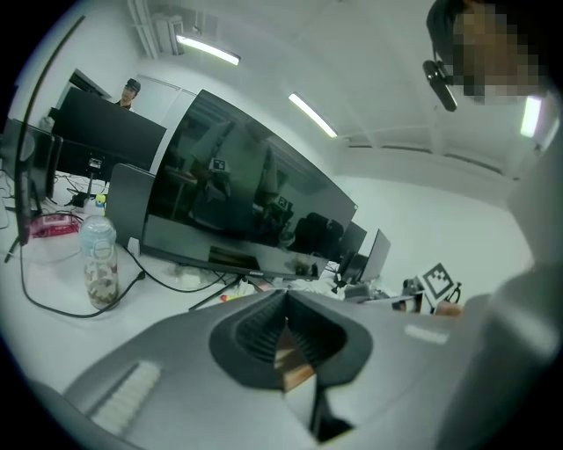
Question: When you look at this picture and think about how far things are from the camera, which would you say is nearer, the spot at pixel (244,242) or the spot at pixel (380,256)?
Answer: The spot at pixel (244,242)

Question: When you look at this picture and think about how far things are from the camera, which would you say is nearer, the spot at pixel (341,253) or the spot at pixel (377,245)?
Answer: The spot at pixel (377,245)

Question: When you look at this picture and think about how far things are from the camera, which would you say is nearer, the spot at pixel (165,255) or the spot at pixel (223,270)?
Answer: The spot at pixel (165,255)

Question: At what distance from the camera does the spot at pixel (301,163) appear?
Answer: 13.2 in

